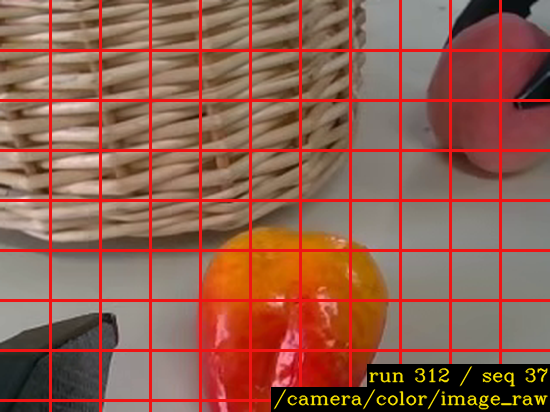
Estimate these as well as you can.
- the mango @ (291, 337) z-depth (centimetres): 17.9
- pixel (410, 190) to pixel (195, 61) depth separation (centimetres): 8.0
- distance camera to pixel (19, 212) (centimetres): 24.1
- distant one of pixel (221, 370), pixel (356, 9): pixel (356, 9)
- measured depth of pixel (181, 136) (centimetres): 23.4
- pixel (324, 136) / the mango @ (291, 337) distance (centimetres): 11.8
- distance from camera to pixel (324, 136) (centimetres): 27.7
